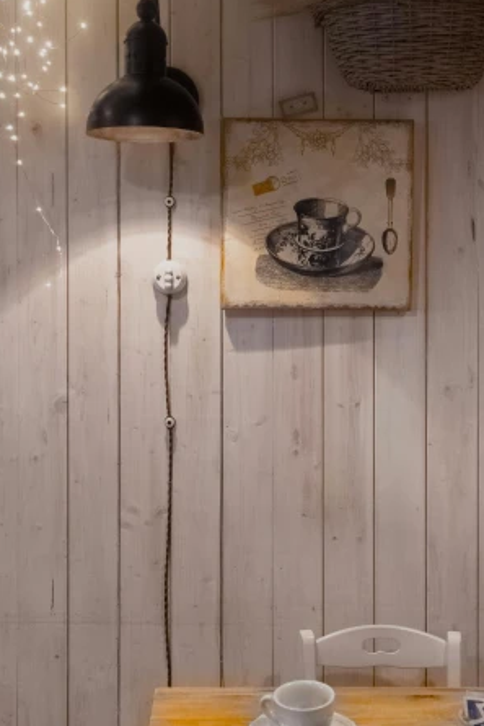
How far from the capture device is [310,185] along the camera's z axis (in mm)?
2102

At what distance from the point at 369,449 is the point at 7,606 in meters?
0.86

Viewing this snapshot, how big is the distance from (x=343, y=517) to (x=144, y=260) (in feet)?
2.34

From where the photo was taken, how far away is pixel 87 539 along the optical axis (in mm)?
2181

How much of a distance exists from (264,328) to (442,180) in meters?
0.51

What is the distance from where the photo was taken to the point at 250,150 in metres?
2.10

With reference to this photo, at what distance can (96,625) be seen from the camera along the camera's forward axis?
2191mm

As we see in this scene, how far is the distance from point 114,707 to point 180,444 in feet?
1.94

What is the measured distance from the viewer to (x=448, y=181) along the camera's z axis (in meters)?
2.12

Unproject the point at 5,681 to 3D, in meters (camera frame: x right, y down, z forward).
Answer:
(-0.51, 0.69, 2.20)

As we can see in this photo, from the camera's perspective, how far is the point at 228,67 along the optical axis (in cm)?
210

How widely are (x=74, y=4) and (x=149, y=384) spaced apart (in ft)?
2.76

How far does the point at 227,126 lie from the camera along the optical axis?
209 cm

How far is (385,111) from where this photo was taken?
2.10m

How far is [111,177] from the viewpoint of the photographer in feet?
6.96

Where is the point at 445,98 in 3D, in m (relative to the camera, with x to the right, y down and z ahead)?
(0.44, -0.58, 2.10)

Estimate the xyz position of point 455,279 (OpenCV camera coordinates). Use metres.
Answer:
(0.47, -0.18, 2.13)

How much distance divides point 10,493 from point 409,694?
942 millimetres
